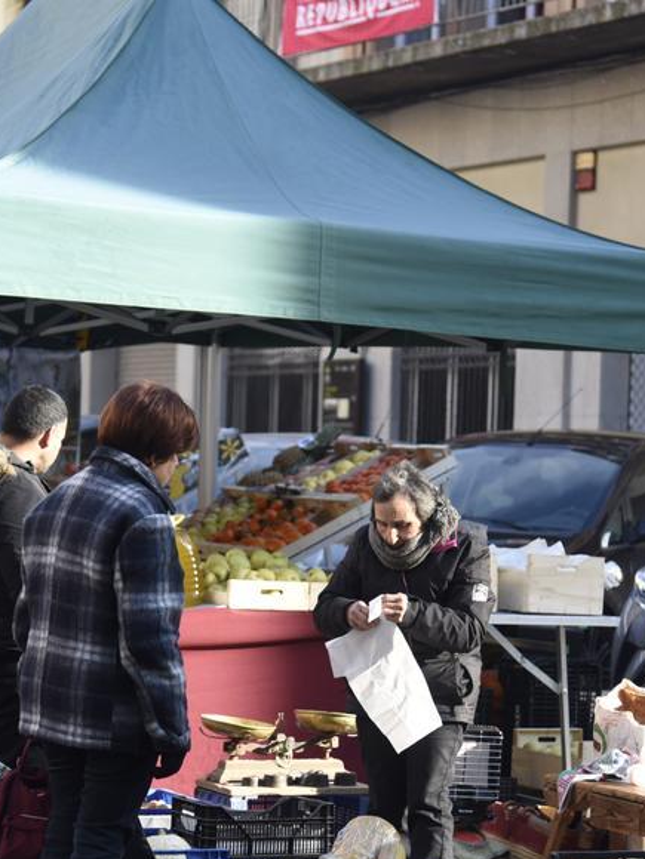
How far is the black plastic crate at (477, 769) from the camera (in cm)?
921.1
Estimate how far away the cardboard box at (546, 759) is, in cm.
1010.9
